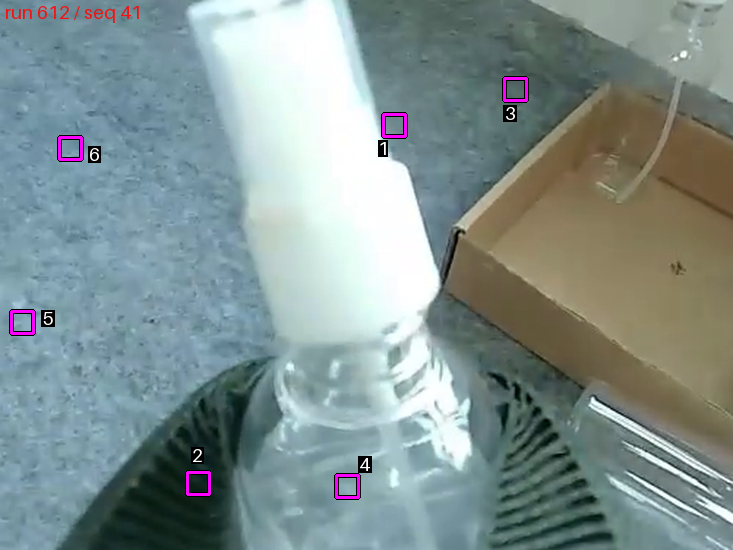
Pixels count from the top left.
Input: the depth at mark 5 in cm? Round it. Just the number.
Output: 28
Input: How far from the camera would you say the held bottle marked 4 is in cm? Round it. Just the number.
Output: 10
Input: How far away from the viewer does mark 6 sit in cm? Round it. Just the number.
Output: 35
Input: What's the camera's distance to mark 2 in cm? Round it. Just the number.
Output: 9
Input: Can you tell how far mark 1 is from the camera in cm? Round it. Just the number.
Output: 38
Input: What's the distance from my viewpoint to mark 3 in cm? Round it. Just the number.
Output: 41
